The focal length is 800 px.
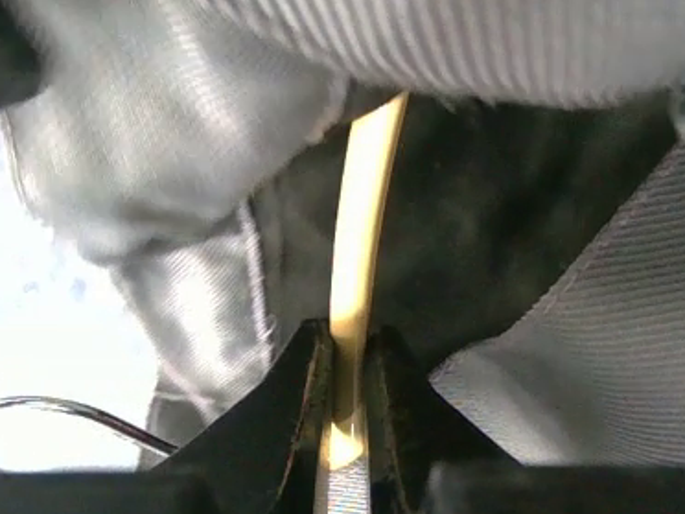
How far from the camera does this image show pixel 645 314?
6.21 inches

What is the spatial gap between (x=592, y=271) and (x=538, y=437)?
0.037m

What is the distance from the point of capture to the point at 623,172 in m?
0.154

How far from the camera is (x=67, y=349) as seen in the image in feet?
1.577

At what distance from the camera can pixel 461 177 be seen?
15.1 centimetres

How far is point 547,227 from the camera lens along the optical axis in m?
0.160

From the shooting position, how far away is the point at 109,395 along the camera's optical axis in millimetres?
462

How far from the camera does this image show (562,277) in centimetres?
16.4

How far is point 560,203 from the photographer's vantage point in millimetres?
158

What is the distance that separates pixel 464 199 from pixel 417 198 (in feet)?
0.035

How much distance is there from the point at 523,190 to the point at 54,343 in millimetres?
403

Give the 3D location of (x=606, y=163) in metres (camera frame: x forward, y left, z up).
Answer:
(0.154, -0.052, 0.018)

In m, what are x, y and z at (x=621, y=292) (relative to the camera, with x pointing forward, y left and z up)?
(0.159, -0.056, -0.007)

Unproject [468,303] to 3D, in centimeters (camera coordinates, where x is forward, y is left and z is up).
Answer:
(16.4, -2.6, -0.9)

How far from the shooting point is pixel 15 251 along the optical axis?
1.589ft

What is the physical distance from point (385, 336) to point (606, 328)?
57mm
